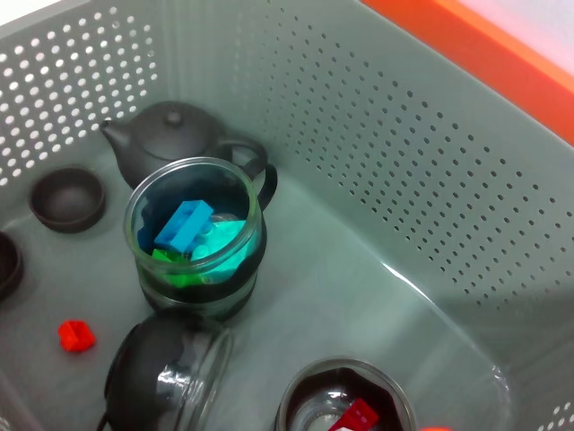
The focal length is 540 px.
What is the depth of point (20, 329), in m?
0.341
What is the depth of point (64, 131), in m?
0.371
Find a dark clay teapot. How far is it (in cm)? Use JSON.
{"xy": [176, 144], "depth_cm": 37.1}
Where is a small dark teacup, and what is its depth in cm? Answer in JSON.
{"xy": [66, 200], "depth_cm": 38.0}
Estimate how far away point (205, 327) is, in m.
0.289
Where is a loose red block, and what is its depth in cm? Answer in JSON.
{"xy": [75, 336], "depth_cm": 33.3}
